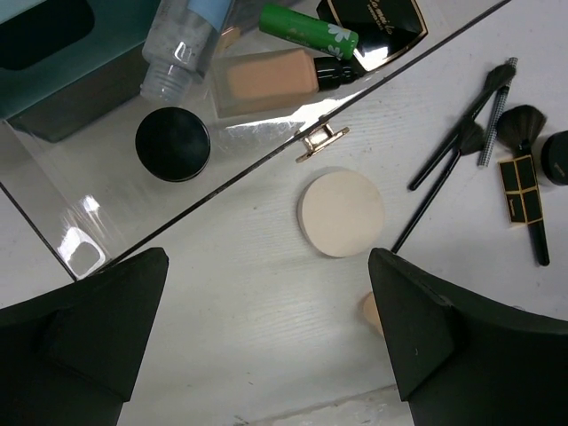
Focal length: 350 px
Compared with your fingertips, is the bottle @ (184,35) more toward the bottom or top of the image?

Top

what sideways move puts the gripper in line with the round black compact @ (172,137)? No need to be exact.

Left by 0.06 m

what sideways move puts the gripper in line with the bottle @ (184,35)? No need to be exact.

Left by 0.05 m

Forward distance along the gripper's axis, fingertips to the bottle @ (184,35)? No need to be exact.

0.13 m

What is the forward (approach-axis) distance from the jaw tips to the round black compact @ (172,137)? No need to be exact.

0.09 m

